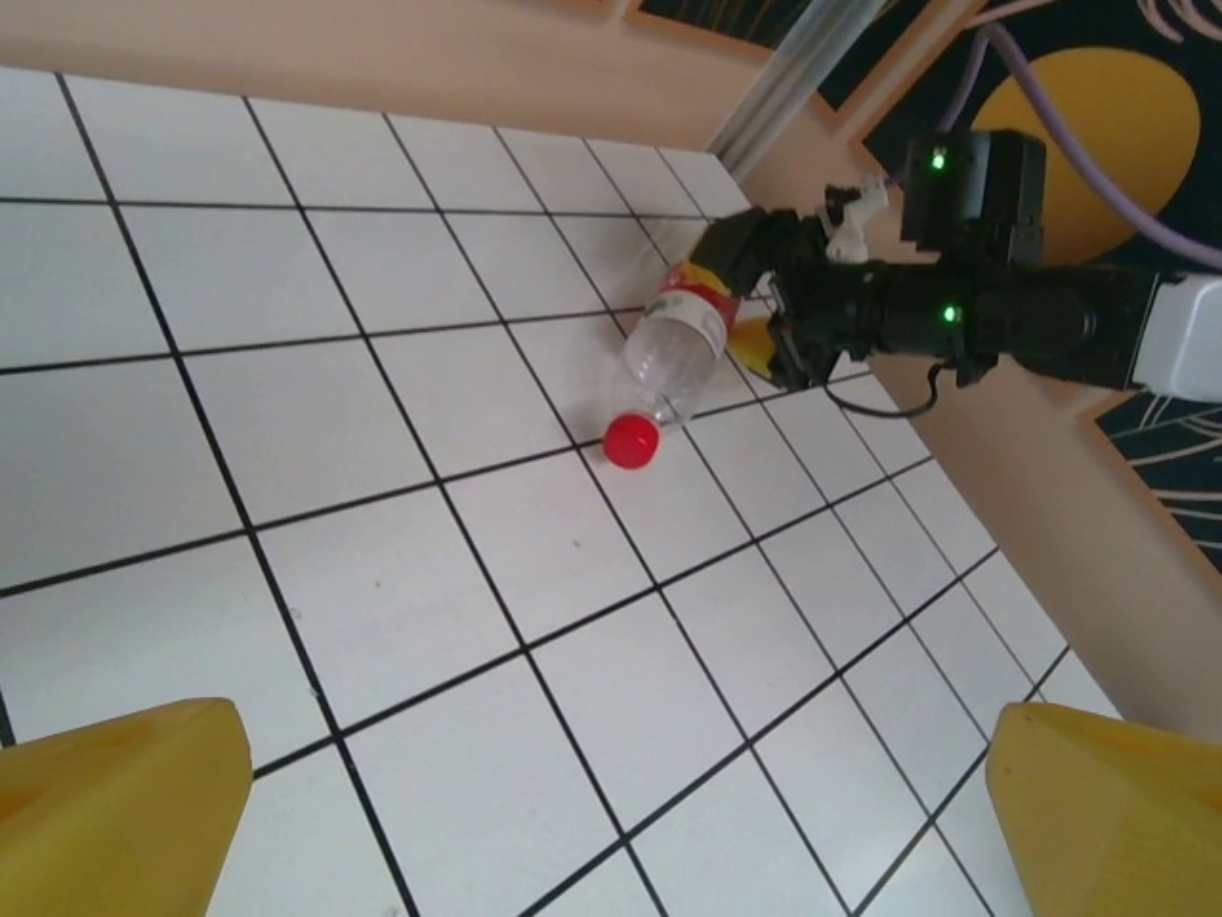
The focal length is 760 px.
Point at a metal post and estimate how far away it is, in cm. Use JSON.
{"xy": [770, 90], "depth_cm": 78.7}
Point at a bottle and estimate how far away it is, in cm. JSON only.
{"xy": [663, 367], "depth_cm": 50.6}
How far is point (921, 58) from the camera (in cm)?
70.8
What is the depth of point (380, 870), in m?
0.293
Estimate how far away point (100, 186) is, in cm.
39.3
